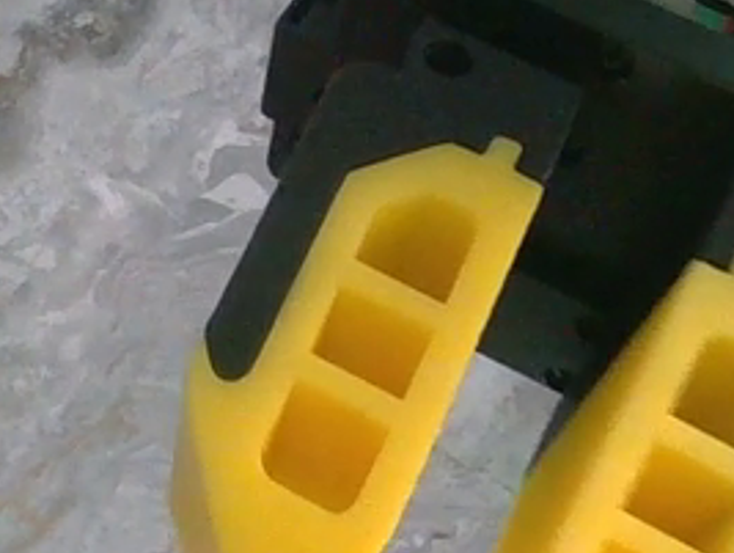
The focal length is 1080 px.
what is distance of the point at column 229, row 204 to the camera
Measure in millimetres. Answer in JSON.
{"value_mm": 484}
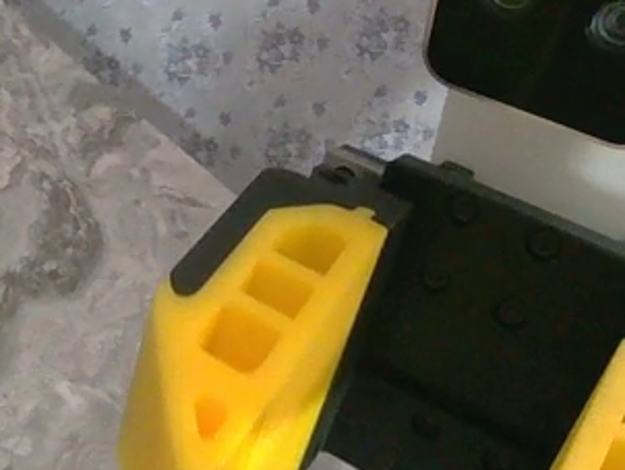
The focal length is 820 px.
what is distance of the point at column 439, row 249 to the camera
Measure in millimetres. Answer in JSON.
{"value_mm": 161}
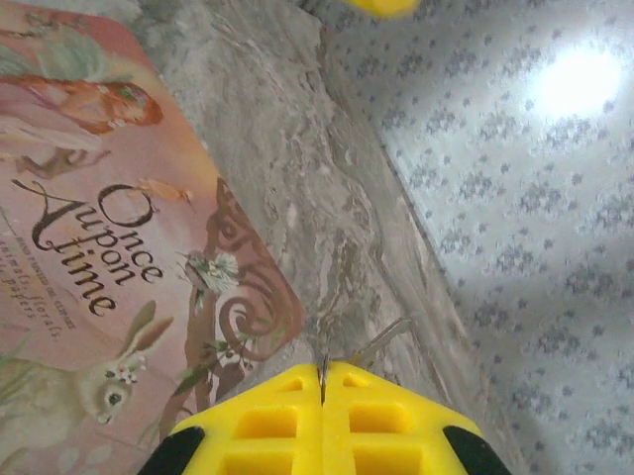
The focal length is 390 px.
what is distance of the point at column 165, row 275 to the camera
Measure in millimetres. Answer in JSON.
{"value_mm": 199}
